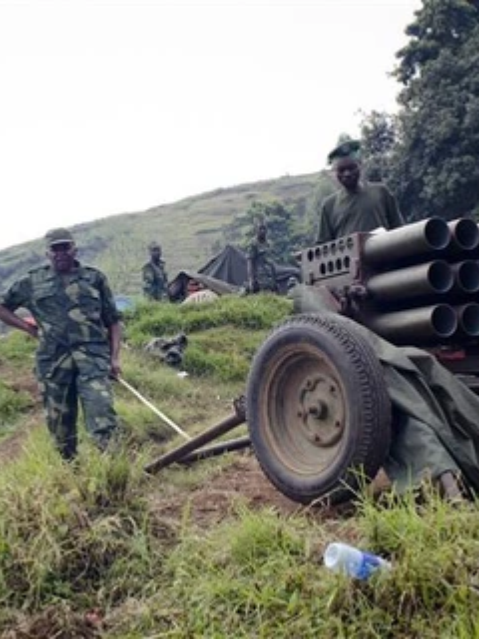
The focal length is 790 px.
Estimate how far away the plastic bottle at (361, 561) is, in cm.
254.1
